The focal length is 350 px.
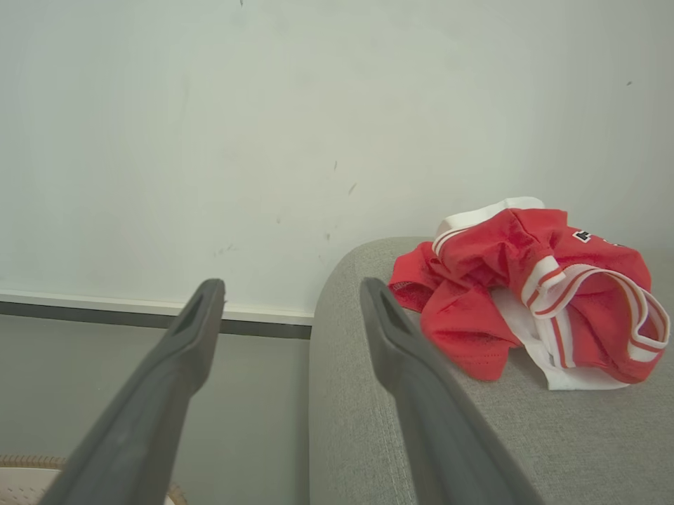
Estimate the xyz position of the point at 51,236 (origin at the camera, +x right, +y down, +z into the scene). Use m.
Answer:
(-0.535, -0.034, 0.590)

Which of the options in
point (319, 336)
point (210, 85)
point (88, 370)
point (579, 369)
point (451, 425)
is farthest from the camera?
point (88, 370)

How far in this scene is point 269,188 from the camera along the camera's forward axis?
1.860ft

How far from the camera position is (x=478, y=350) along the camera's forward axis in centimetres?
25.2

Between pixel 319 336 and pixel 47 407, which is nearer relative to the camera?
pixel 319 336

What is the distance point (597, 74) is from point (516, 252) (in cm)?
43.7

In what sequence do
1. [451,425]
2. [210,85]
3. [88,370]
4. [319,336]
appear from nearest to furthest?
[451,425] → [319,336] → [210,85] → [88,370]

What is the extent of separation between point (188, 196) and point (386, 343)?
0.563 meters

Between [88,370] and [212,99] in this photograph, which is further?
[88,370]

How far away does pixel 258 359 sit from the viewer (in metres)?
0.668

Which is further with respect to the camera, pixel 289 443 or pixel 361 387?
pixel 289 443

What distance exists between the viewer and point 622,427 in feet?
0.714

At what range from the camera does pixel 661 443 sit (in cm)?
20.8

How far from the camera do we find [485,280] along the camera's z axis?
269mm

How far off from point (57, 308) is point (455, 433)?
87.3cm

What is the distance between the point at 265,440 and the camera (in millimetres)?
526

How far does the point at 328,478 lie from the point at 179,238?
0.485m

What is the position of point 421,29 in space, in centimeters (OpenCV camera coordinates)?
(11.0, -29.1, 47.4)

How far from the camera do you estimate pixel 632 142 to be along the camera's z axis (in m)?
0.553

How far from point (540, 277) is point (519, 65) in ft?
1.324

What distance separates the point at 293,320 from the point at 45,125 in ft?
1.756

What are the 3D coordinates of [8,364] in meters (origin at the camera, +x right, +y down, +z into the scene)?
(-0.634, 0.214, 0.572)

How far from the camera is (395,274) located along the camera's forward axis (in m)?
0.331
